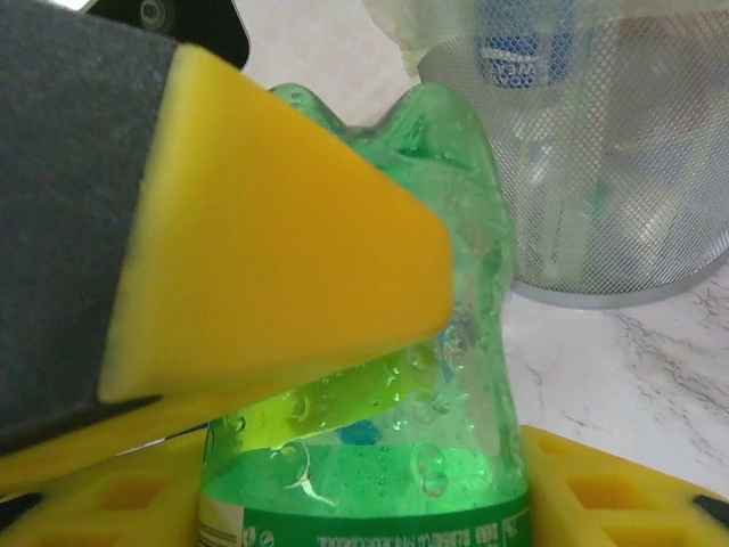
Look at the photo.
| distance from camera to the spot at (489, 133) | 27.3 cm |
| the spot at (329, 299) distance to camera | 4.5 cm |
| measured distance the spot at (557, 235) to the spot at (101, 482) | 29.3 cm |
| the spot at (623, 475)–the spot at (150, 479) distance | 7.4 cm |
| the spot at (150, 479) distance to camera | 6.9 cm |
